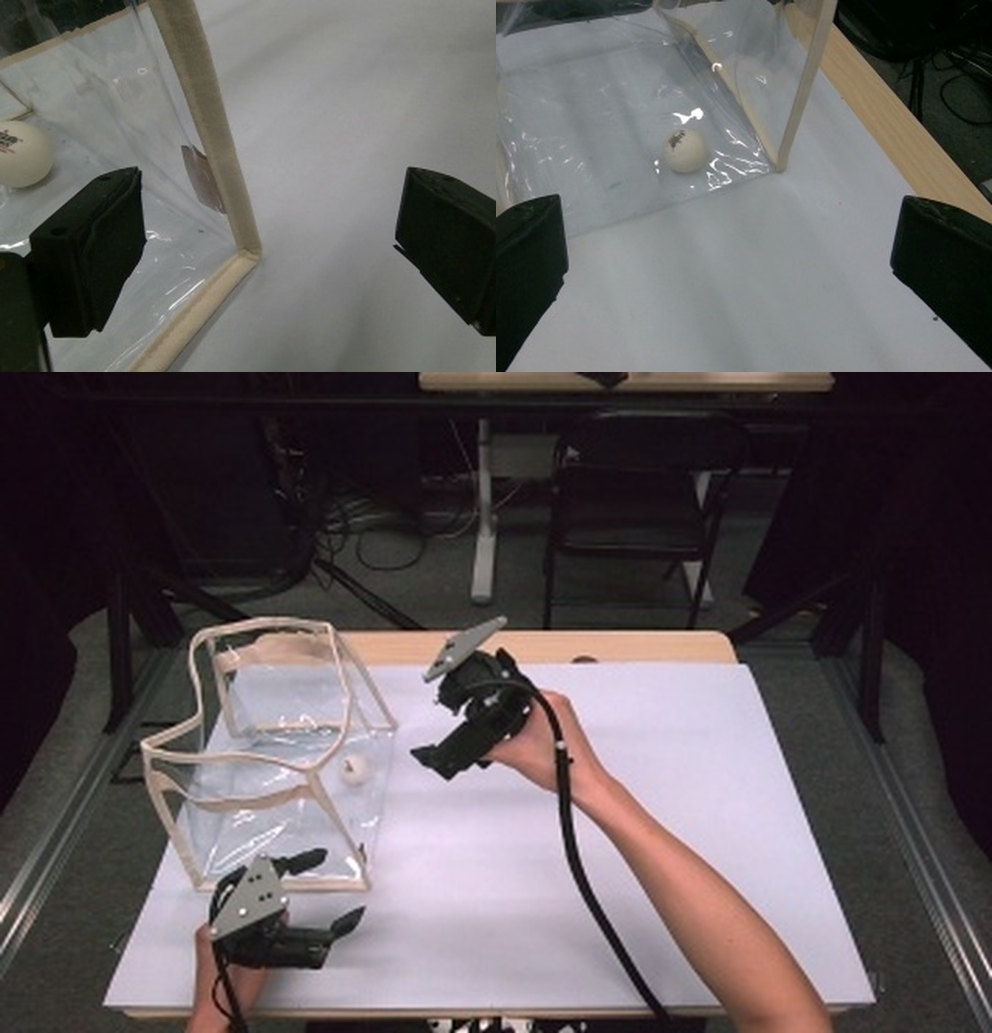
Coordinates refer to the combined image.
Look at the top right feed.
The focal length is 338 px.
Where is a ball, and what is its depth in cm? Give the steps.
Pixel: (684, 149)
Edge pixels: (664, 151), (707, 151)
Size in the image = 707 - 664 = 43 px
True size ~ 4.2 cm
Distance from the camera = focal length * true size / size in the image = 338 * 4.2 / 43 = 33.0 cm
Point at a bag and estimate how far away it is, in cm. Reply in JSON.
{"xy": [605, 109], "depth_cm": 34.8}
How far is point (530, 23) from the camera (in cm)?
38.6
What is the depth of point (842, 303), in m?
0.278
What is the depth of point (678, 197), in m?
0.308
